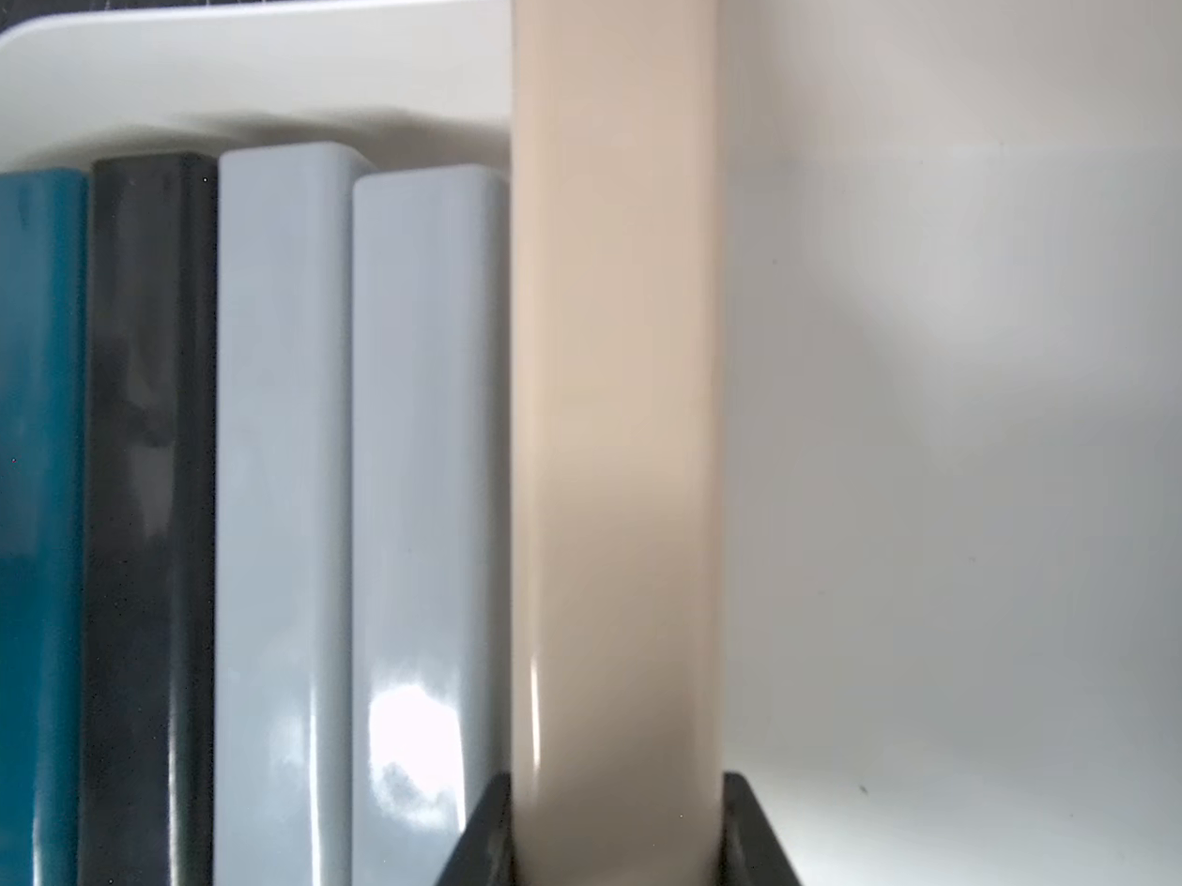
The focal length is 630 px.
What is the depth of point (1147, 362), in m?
0.121
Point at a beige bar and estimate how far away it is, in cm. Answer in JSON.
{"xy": [618, 150], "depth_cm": 7.7}
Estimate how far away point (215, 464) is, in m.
0.112
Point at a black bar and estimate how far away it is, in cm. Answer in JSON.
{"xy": [148, 444], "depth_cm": 11.2}
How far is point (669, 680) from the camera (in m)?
0.074
